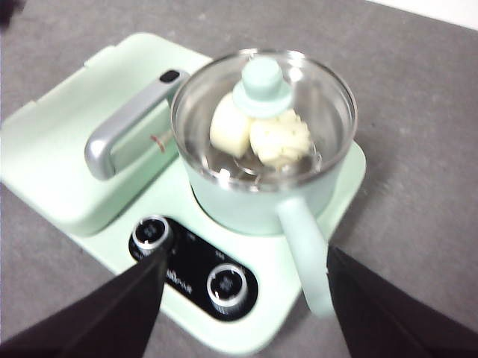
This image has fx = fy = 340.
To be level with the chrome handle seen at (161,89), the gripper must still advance 24 centimetres.
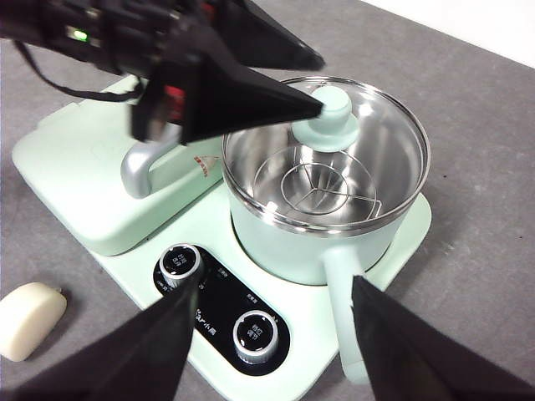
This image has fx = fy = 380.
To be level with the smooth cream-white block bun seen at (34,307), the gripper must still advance 16 centimetres.
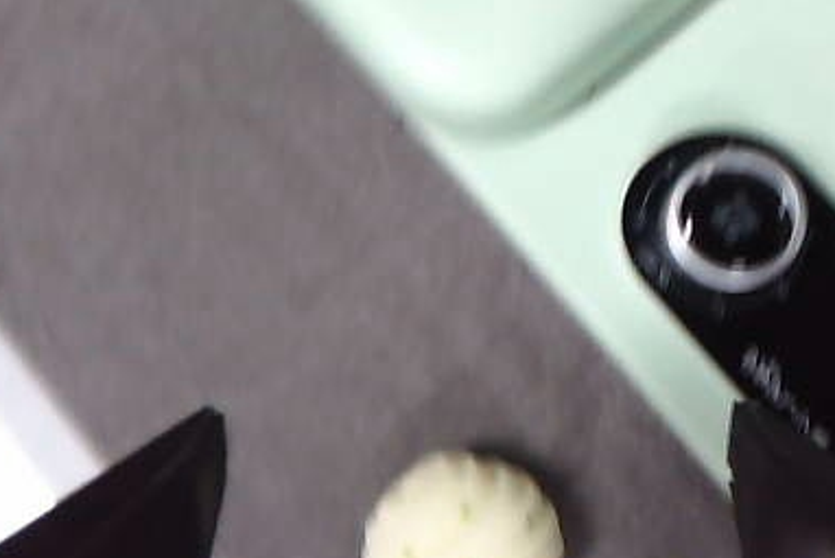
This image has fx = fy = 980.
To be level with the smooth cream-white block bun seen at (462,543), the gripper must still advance 11 centimetres.
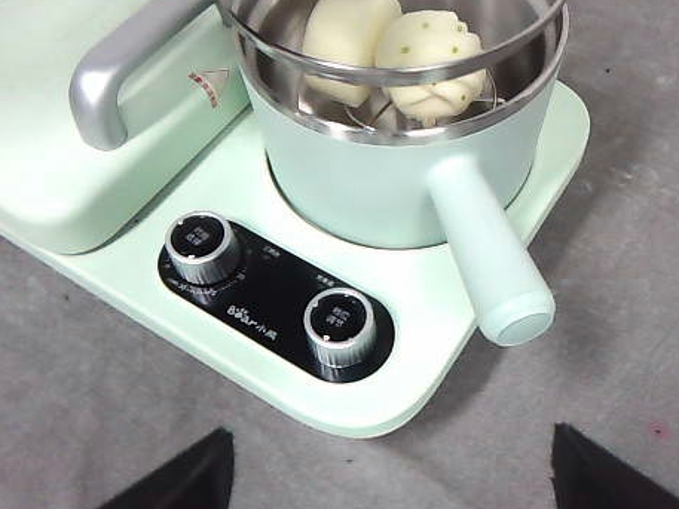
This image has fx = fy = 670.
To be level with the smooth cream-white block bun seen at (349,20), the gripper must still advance 26 centimetres.
